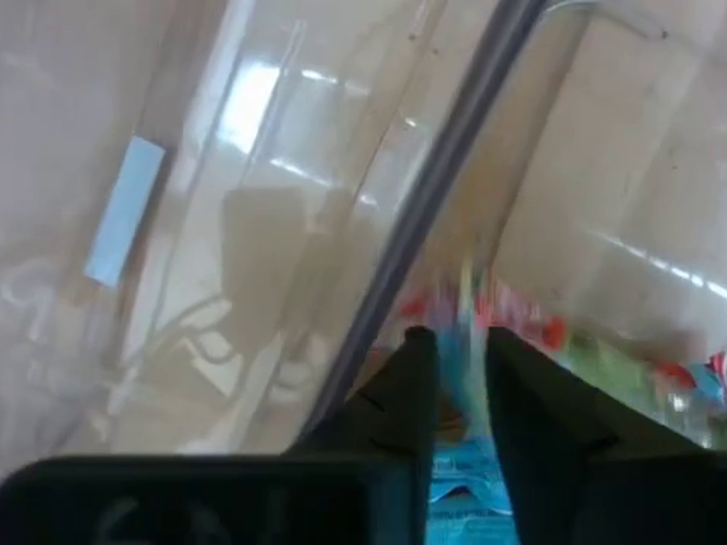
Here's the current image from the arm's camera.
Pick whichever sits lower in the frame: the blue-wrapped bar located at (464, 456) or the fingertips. the blue-wrapped bar located at (464, 456)
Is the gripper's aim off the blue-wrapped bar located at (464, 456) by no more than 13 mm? nope
